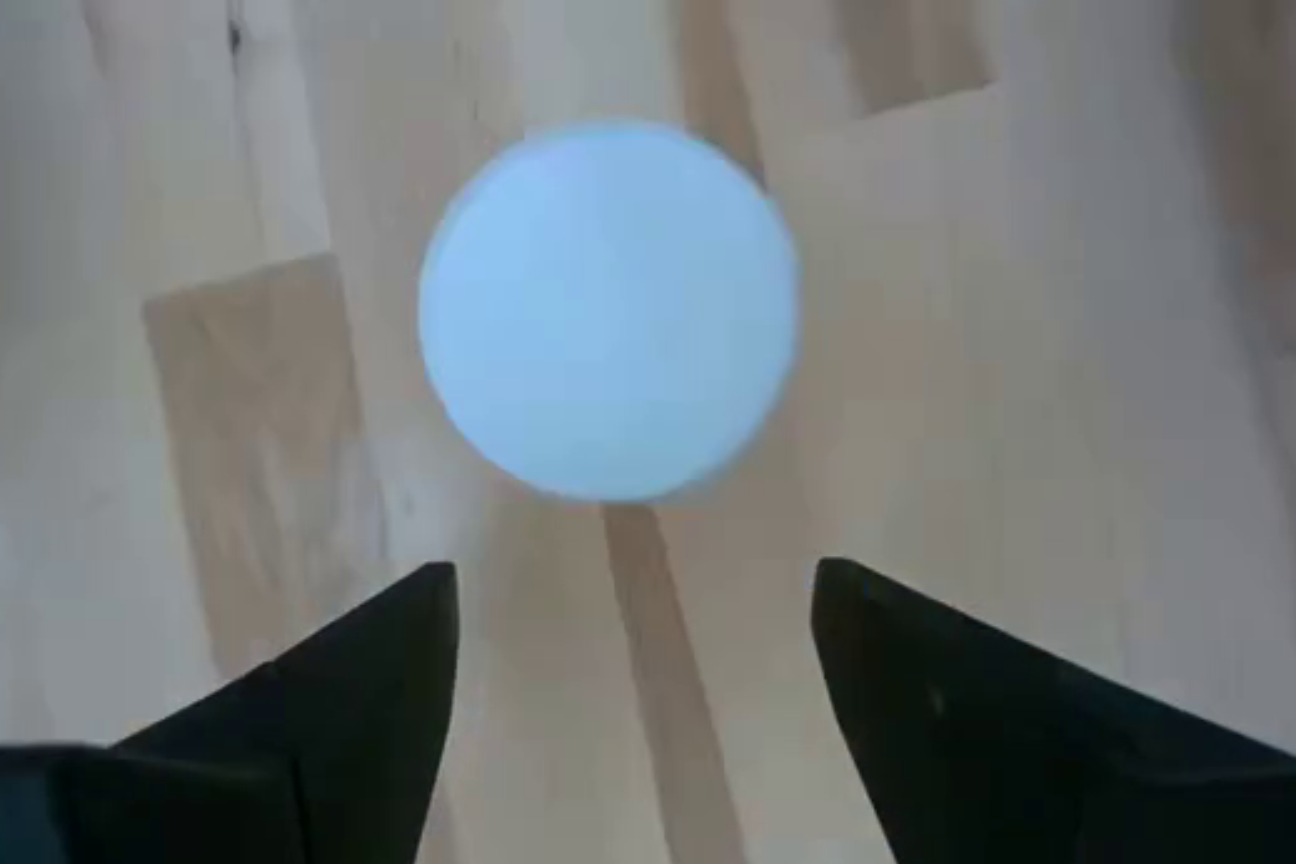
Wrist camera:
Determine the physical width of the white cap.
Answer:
The white cap: about 4.8 centimetres.
